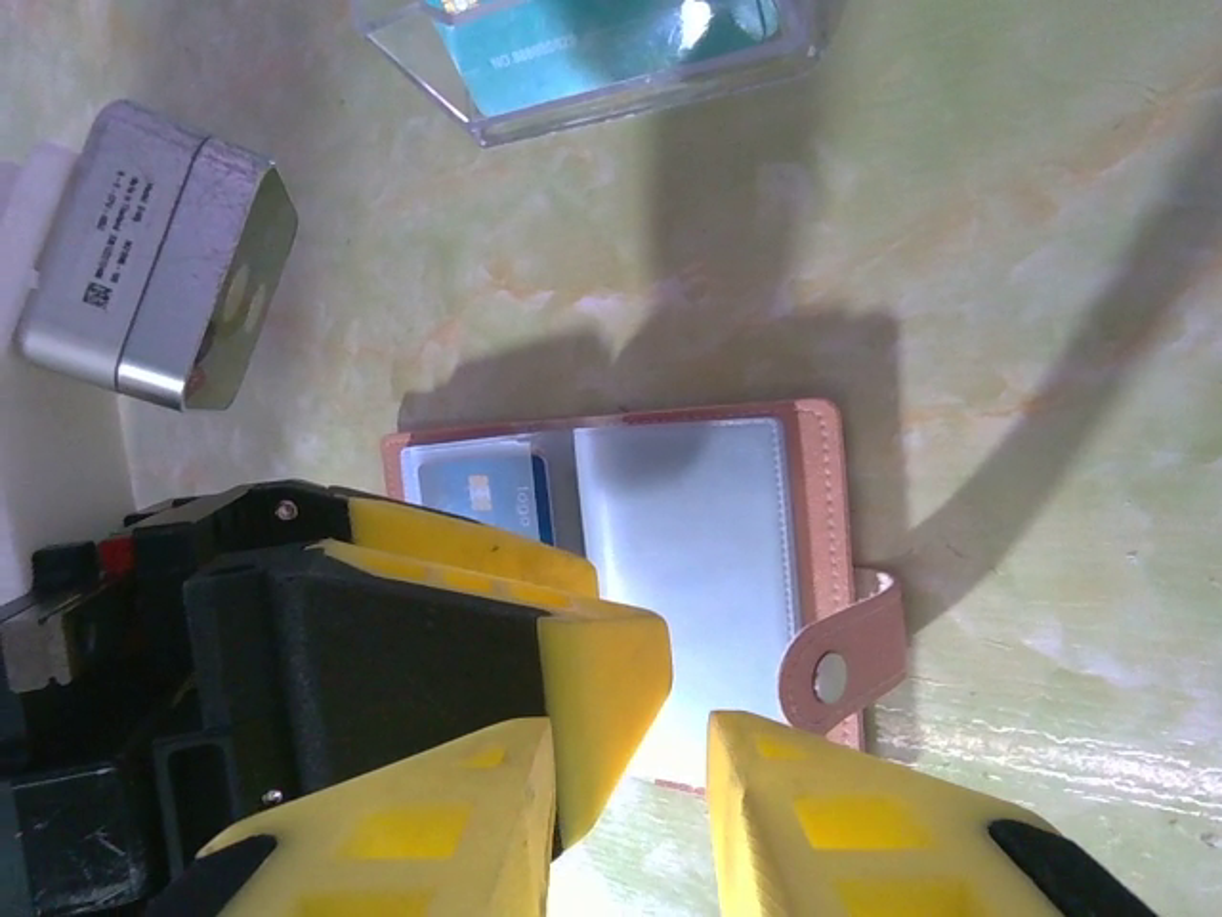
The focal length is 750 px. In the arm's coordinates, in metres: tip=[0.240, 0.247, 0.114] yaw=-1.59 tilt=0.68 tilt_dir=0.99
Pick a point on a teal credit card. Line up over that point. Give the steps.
Teal credit card: at (527, 52)
Going straight down, the gripper lands at: (818, 613)
Offset right in the picture ≈ -0.081 m
Offset up in the picture ≈ 0.133 m
Picture right, in the arm's axes = (cos(yaw), sin(yaw)) = (cos(-1.59), sin(-1.59)) = (-0.019, -1.000)
Picture up, in the arm's axes = (-sin(yaw), cos(yaw)) = (1.000, -0.019)
Move = offset right × picture right + offset up × picture up = -0.081 × (-0.019, -1.000) + 0.133 × (1.000, -0.019) = (0.135, 0.078) m
Target = tip + move = (0.240, 0.247) + (0.135, 0.078) = (0.375, 0.325) m
Length of the move = √(0.135² + 0.078²) = 0.156 m
Lined up to begin with (within 0.02 m)? 0.156 ≥ 0.02, so no
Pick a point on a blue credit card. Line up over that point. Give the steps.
Blue credit card: at (499, 488)
Going straight down, the gripper lands at: (818, 613)
Offset right in the picture ≈ -0.102 m
Offset up in the picture ≈ 0.018 m
Picture right, in the arm's axes = (cos(yaw), sin(yaw)) = (cos(-1.59), sin(-1.59)) = (-0.019, -1.000)
Picture up, in the arm's axes = (-sin(yaw), cos(yaw)) = (1.000, -0.019)
Move = offset right × picture right + offset up × picture up = -0.102 × (-0.019, -1.000) + 0.018 × (1.000, -0.019) = (0.020, 0.102) m
Target = tip + move = (0.240, 0.247) + (0.020, 0.102) = (0.260, 0.349) m
Length of the move = √(0.020² + 0.102²) = 0.104 m
Lined up to begin with (within 0.02 m)? 0.104 ≥ 0.02, so no
